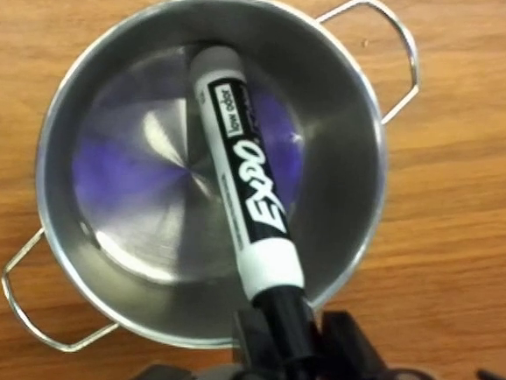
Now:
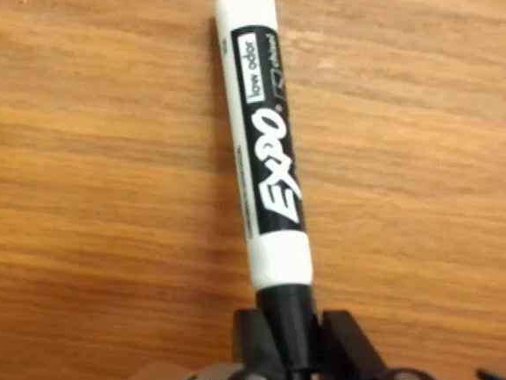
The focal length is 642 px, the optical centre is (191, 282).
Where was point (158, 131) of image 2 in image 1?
[488, 137]
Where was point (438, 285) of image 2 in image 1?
out of view
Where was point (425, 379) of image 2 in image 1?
on the gripper
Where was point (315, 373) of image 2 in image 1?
on the gripper
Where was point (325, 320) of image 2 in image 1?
on the gripper
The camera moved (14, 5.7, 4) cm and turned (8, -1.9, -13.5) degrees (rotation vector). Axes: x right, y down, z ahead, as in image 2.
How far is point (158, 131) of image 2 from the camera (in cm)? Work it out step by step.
Match in image 1: (488, 137)
Lens distortion: small
With the camera's turn undone = (488, 137) rotated by (-8, 1.9, 13.5) degrees = (525, 302)
Parallax in x = 525 - 158 = 367 px
Pixels from centre = 525 - 191 = 334 px
Depth = (focal length × move right - pixels from centre × move ahead) / parallax = (642 × 14 - 334 × 4) / 367 = (8988 - 1336) / 367 = 7652 / 367 = 20.9 cm
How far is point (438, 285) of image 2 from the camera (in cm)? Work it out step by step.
Match in image 1: out of view, so can't triangulate
Depth by eye ≈ 21.7 cm
